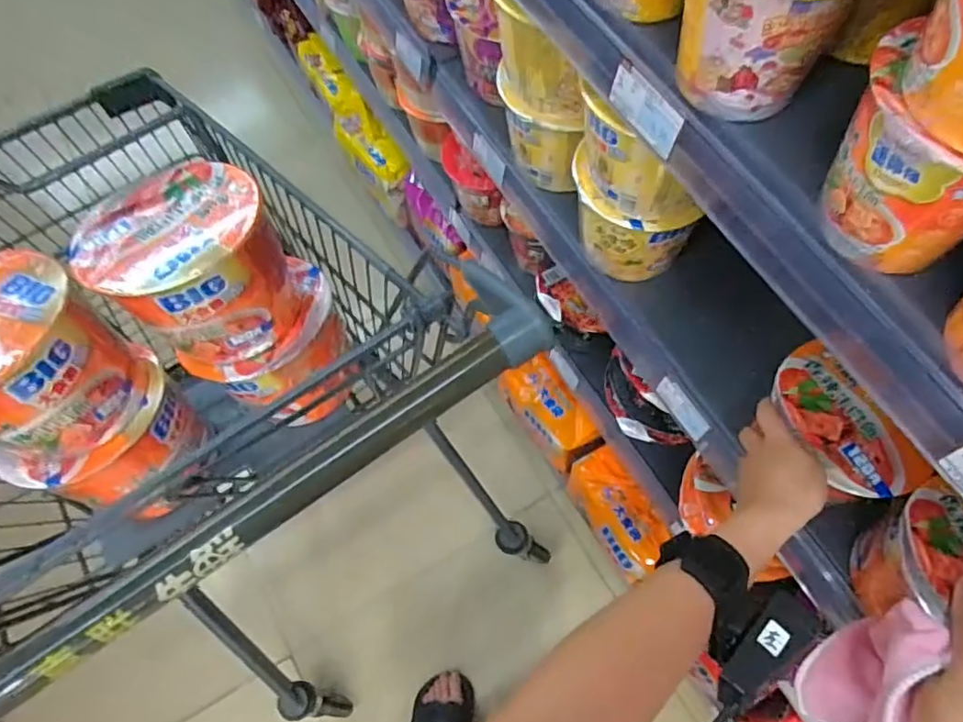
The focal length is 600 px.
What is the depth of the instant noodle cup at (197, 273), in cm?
50.0
